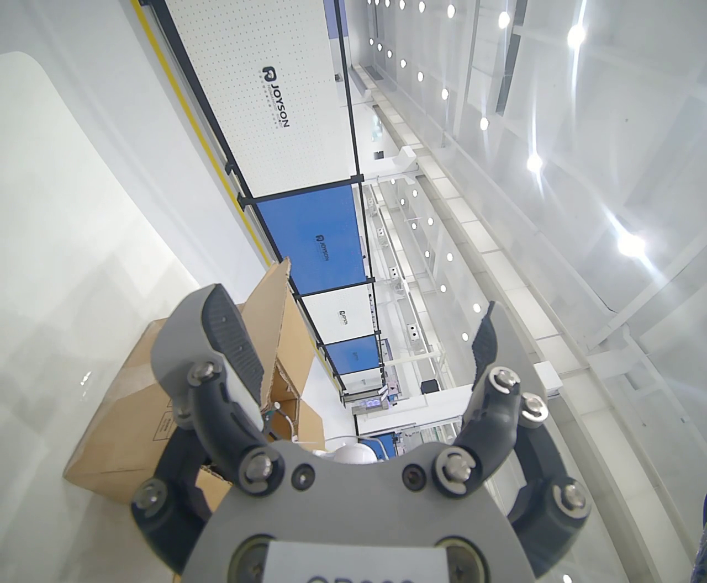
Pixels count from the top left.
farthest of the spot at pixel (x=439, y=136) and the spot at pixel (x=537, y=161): the spot at pixel (x=439, y=136)
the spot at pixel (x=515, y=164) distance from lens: 7.84 m
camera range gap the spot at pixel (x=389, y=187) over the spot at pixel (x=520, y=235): 3.08 m
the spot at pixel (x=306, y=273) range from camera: 3.32 m
